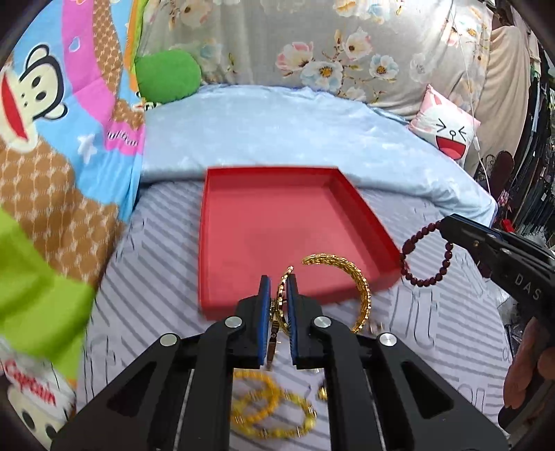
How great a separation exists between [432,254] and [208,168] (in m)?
0.421

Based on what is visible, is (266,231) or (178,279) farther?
(266,231)

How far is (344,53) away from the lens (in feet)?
2.501

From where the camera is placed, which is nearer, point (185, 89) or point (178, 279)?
point (178, 279)

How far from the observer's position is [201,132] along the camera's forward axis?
46.0cm

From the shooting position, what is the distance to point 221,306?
0.576ft

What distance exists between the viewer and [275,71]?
2.810 feet

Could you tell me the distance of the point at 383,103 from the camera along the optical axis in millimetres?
960

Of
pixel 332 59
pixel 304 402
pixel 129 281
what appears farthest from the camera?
pixel 332 59

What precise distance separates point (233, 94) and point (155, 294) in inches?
34.71

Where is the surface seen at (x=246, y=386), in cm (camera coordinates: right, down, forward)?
(-3.0, 15.5, 16.2)

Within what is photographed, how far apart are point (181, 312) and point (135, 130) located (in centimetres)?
45.9

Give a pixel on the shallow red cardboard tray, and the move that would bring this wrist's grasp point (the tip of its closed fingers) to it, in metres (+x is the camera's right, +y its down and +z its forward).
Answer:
(243, 222), offset (-0.051, -0.039, 0.187)

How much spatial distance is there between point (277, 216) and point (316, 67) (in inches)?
37.33

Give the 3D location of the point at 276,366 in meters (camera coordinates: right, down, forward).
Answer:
(-0.001, 0.141, 0.180)

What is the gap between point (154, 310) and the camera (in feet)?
0.658

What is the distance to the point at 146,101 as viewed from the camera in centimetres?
61.7

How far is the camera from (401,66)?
0.756 meters

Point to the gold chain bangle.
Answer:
(357,281)
